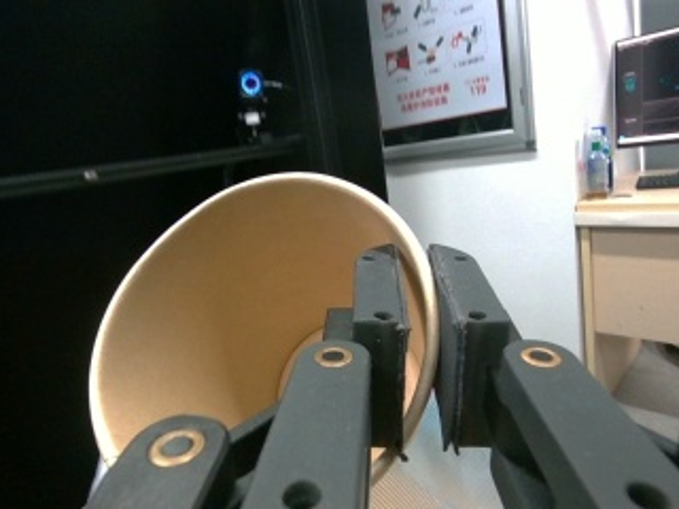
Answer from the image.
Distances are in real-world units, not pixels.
Distance (point (x=643, y=56), point (x=162, y=51)) = 147 cm.
lens-to-point (x=172, y=183) distance = 133 cm.
point (x=643, y=56) camera depth = 141 cm.
